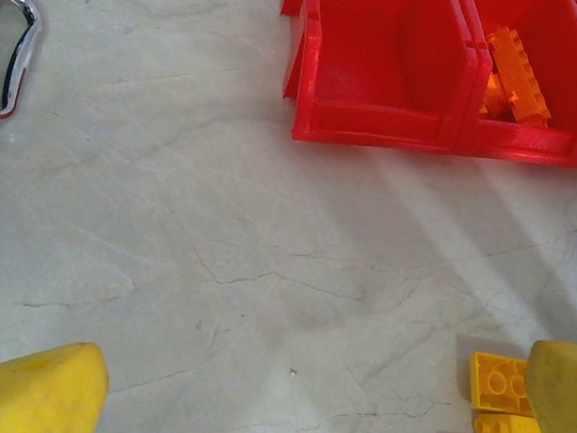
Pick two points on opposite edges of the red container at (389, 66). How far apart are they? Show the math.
Actual size ≈ 13.3 cm
Edge pixels: (292, 51), (486, 51)
Apparent size = 486 - 292 = 194 px
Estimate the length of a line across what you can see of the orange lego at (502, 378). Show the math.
Actual size ≈ 3.2 cm
Edge pixels: (499, 411), (505, 357)
Apparent size = √((505 - 499)² + (411 - 357)²) = 54 px
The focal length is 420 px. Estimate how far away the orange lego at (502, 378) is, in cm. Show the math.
Distance from the camera = focal length · actual size / apparent size = 420 · 3.2 / 54 = 24.9 cm
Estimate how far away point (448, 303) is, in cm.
28.9
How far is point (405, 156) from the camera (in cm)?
33.4
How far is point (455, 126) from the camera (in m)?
0.299
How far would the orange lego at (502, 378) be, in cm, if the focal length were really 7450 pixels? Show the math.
Distance from the camera = focal length · actual size / apparent size = 7450 · 3.2 / 54 = 441.5 cm
